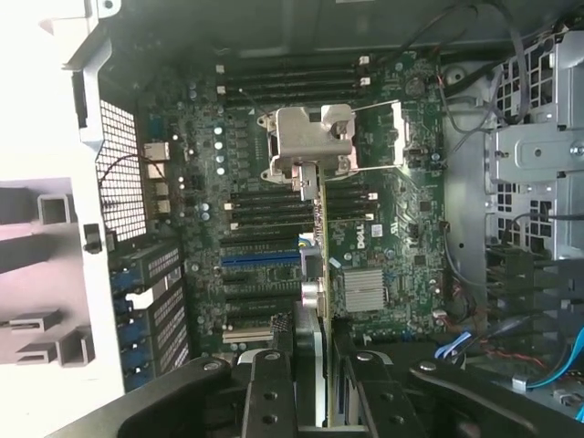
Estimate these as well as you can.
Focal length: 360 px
Okay, the green motherboard near (393, 247) versus the surface at (580, 150): which one's closer to the camera?
The surface at (580, 150)
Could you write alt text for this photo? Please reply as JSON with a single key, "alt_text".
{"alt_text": "View from above of a robot gripper reaching into an open computer case with a green circuit board inside."}
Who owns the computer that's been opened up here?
I can't tell who owns it from a photo.
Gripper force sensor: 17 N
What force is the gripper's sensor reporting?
17 N
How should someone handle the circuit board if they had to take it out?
Hold it by its edges and ground yourself first, so static doesn't damage the components.
